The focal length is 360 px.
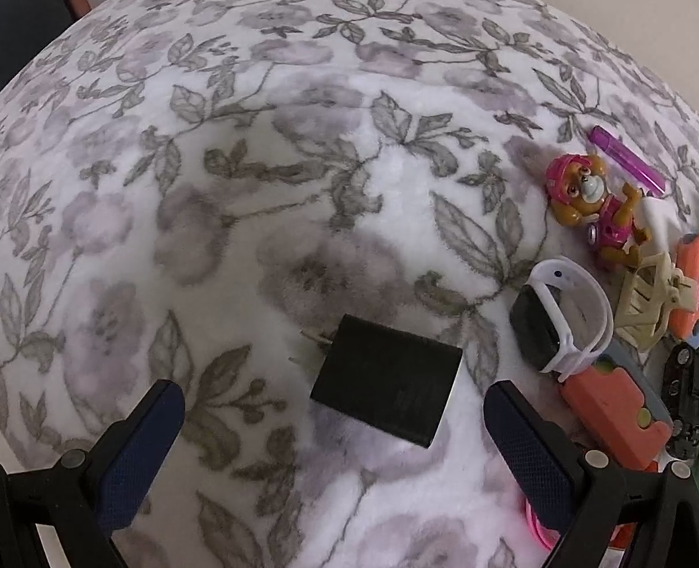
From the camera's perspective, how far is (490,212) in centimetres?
18.8

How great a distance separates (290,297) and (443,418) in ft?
0.301

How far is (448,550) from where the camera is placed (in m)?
0.128

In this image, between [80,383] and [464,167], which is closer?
[80,383]

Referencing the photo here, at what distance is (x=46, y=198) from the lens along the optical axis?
18.8cm

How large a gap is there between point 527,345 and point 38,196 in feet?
1.111

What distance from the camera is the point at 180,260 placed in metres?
0.173

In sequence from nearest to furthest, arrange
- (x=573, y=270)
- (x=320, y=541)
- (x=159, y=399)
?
(x=159, y=399) → (x=320, y=541) → (x=573, y=270)

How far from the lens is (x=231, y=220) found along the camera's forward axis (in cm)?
18.2

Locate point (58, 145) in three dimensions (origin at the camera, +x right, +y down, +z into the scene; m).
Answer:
(-0.243, -0.117, 0.207)

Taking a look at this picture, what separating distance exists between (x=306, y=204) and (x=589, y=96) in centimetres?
28.1

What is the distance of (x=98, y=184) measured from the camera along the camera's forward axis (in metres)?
0.191

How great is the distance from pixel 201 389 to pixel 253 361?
0.029m

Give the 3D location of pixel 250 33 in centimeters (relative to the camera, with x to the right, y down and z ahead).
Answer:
(-8.4, -22.1, 24.9)

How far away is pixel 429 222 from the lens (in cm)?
18.5

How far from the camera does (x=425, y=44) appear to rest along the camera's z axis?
0.803ft

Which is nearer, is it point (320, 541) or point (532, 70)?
point (320, 541)
